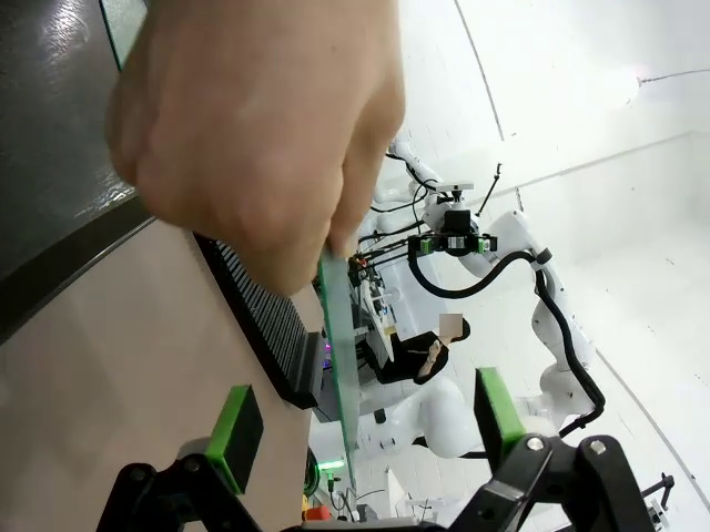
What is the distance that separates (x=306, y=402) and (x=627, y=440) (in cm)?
305.8

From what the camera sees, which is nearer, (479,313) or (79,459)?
(79,459)

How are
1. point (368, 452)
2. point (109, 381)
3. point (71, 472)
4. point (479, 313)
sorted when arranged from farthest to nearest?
1. point (479, 313)
2. point (368, 452)
3. point (109, 381)
4. point (71, 472)

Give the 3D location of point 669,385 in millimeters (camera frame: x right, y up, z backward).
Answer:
(2700, -973, -2593)

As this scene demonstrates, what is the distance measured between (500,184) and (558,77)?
1.44 metres

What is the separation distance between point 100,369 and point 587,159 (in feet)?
16.59

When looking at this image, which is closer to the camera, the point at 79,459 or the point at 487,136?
the point at 79,459

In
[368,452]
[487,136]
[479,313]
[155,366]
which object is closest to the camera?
[155,366]

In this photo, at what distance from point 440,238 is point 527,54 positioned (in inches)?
158.70

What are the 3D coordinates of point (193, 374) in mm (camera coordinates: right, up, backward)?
(-165, -105, -381)

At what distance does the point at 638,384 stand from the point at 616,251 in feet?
7.75

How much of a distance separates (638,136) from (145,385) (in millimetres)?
5455

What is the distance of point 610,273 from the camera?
4.23m

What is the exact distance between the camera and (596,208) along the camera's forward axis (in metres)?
4.37

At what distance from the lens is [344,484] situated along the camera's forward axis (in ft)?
3.01

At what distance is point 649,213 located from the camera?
14.242 ft

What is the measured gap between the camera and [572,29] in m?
3.40

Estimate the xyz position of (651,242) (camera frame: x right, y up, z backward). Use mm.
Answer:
(3955, 394, -4316)

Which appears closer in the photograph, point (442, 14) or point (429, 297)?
point (429, 297)

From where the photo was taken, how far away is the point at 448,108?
393.3 cm

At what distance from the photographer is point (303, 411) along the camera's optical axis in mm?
641

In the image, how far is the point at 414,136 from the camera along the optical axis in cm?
408.8

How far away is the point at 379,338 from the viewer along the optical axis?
2.71 m
